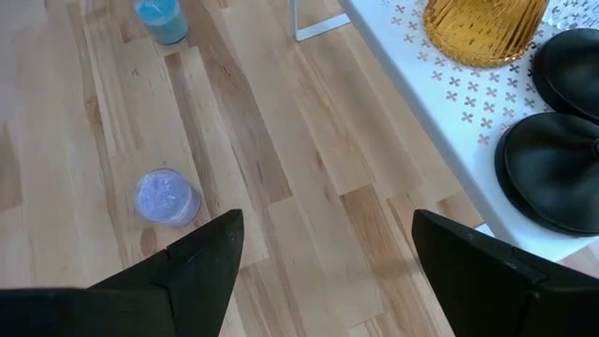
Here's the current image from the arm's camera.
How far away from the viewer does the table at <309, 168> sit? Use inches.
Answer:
about 13.0 in
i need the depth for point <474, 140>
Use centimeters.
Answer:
about 17.2 cm
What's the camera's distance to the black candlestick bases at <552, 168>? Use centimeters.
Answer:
about 15.5 cm
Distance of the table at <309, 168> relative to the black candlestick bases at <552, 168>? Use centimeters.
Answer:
about 21.5 cm
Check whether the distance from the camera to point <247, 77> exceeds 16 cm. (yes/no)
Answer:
yes
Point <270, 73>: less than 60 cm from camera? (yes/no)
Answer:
yes
